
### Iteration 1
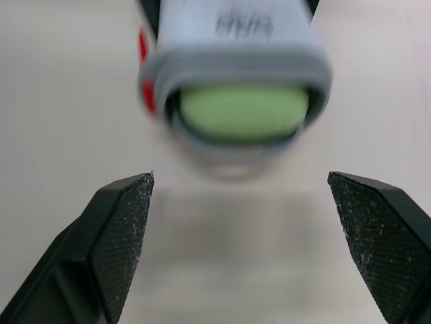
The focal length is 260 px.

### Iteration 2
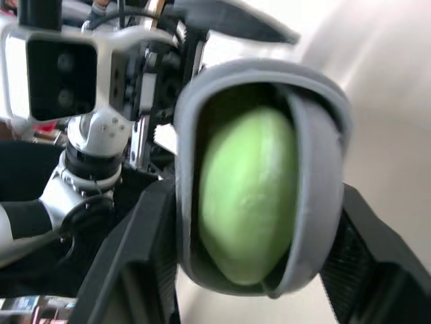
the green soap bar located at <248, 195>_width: 1 inch.
